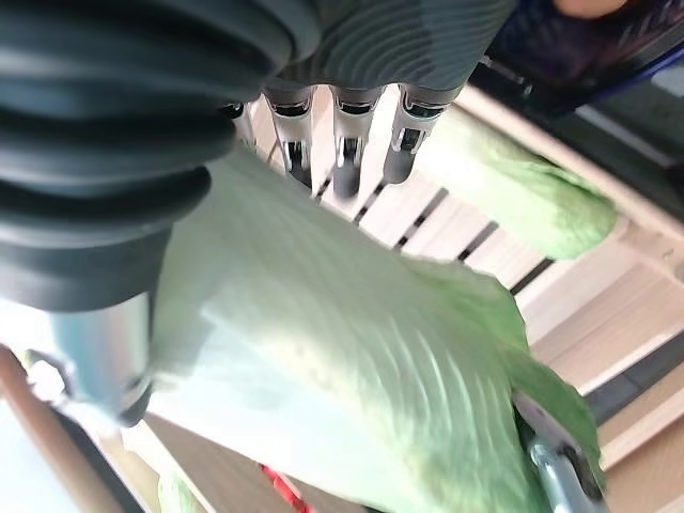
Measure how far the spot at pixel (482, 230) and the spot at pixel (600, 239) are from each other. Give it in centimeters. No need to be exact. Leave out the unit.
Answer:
14
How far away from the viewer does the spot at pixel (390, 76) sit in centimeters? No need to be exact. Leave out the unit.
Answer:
9
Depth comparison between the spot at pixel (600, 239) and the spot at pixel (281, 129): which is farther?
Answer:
spot at pixel (600, 239)
